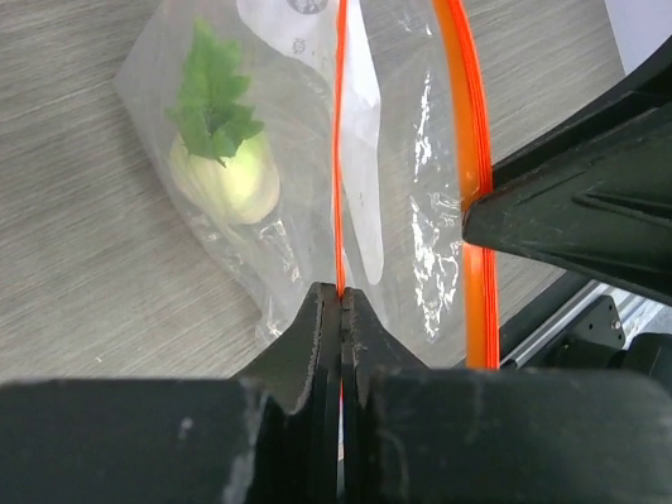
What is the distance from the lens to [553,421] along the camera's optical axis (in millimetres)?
33

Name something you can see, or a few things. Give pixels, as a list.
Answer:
- zipper [339, 119]

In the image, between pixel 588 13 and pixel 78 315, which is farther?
pixel 588 13

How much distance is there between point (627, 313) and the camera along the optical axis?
584 millimetres

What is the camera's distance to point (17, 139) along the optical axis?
29.9cm

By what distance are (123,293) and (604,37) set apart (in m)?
0.576

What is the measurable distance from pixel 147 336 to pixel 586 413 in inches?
13.40

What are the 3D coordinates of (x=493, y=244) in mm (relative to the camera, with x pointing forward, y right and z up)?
(158, 51, 3)

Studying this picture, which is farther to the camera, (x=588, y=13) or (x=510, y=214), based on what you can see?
(x=588, y=13)

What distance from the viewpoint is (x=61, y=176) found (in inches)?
12.23

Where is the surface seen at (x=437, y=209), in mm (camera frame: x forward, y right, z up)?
(439, 91, 38)

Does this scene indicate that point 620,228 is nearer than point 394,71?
Yes

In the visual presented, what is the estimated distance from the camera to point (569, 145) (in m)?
0.162

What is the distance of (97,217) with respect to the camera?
32.1 cm

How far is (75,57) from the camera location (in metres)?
0.311

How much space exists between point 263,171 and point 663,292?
6.84 inches

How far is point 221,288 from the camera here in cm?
36.1

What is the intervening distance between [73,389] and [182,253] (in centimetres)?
32.4
